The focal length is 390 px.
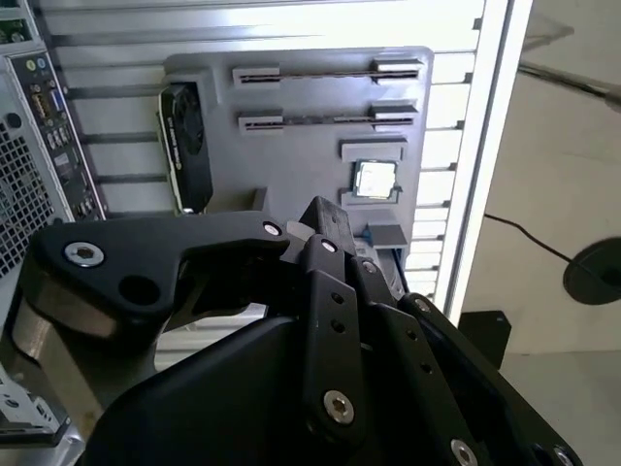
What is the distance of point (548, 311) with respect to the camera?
1.50 meters

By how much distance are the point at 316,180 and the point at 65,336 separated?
0.30m

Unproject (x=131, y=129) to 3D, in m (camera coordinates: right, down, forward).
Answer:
(-0.156, -0.090, 0.335)

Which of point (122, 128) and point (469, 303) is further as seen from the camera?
point (469, 303)

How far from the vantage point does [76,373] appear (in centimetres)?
6.4

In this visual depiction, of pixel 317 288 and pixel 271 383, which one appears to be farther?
pixel 317 288

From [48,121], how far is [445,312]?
43.8cm

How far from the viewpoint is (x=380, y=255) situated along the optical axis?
35.7cm

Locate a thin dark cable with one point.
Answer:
[548, 248]

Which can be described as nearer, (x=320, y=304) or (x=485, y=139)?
(x=320, y=304)

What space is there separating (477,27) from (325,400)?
0.33m

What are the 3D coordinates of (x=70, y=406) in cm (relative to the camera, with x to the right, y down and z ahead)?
(-4.2, 3.0, 6.6)

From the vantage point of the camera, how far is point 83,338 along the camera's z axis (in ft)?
0.21

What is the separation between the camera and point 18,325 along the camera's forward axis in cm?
7.0

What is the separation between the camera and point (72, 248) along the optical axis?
69 mm

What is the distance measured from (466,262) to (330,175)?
186 millimetres

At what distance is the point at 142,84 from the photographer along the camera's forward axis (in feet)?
1.03

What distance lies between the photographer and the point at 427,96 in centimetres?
31.9
